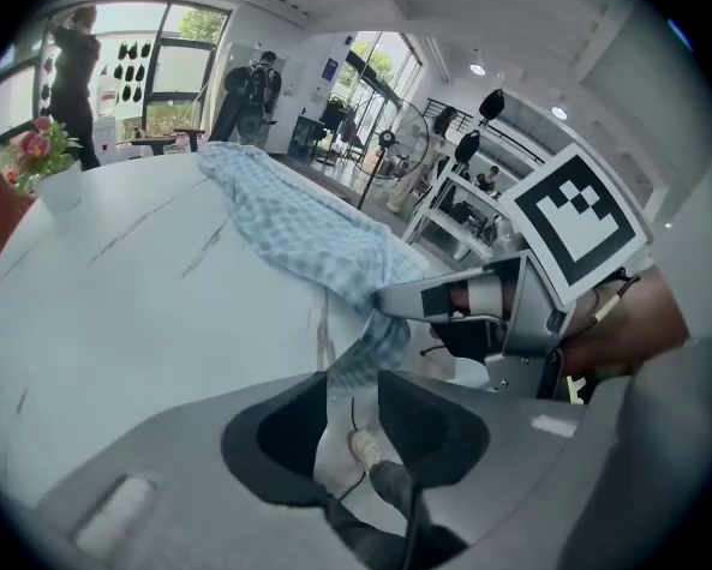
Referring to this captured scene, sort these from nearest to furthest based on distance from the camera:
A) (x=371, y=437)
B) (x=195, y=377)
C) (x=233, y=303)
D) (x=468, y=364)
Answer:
(x=195, y=377) → (x=233, y=303) → (x=468, y=364) → (x=371, y=437)

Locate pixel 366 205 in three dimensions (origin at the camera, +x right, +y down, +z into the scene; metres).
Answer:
(0.152, -1.082, 2.354)

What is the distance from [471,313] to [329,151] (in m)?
4.72

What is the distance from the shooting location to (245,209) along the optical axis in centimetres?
22.0

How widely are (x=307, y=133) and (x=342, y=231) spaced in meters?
4.20

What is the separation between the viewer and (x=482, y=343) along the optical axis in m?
0.13

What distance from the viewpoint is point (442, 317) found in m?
0.12

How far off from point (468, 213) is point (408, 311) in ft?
9.37

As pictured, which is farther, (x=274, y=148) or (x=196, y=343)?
(x=274, y=148)

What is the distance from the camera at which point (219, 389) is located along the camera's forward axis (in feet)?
0.29

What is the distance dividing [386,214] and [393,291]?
92.69 inches

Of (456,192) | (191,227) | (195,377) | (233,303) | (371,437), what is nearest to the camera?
(195,377)

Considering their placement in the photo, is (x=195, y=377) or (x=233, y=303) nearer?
(x=195, y=377)

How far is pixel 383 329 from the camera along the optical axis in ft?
0.54

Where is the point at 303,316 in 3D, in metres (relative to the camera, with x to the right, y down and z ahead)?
(-0.047, 0.028, 0.156)

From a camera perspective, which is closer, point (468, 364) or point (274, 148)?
point (468, 364)

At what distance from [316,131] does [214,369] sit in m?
4.56

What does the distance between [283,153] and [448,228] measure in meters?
3.16

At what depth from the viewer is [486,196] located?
3.703 feet

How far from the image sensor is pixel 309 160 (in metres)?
3.23

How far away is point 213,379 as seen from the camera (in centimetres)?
9.0

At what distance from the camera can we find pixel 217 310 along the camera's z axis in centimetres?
12.2

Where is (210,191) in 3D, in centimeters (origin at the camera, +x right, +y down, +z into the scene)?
(-23.5, -15.3, 22.5)
